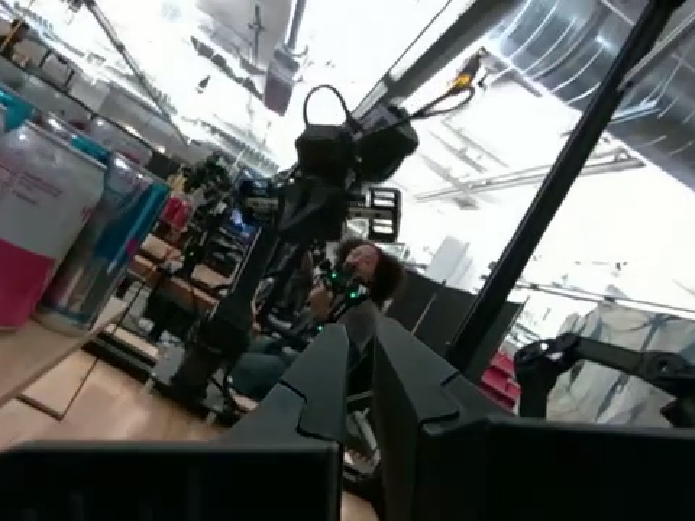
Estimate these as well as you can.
Q: Looking at this photo, what's the depth of the spot at pixel (x=307, y=314)?
A: I'd say 214 cm.
Q: The spot at pixel (x=507, y=216) or the spot at pixel (x=102, y=128): which one is farther away from the camera?
A: The more distant is the spot at pixel (x=507, y=216).
Q: If I'm looking through this camera, how far away is the spot at pixel (x=658, y=109)?
A: I'd say 232 cm.
Q: is the spot at pixel (x=645, y=272) more distant from the lens than the spot at pixel (x=277, y=206)
(Y/N)
A: Y
Q: Could you work out the distance between the spot at pixel (x=507, y=216) and the spot at pixel (x=102, y=128)?
A: About 502 cm, straight-line.
Q: Give me the depth of the spot at pixel (x=325, y=301).
A: It's about 210 cm away.
